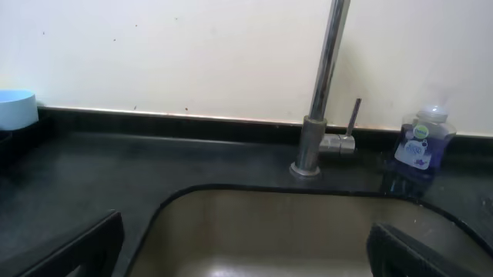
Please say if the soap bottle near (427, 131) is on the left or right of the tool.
right
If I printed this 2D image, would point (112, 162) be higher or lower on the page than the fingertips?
higher
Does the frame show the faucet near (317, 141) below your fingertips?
no
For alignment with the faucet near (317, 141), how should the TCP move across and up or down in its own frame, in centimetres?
right: 11 centimetres, then down: 11 centimetres
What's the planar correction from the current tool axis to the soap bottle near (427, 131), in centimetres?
right: 30 centimetres, then down: 11 centimetres
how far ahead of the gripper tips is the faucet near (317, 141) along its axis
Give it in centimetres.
28 centimetres
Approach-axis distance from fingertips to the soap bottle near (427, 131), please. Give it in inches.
12 inches
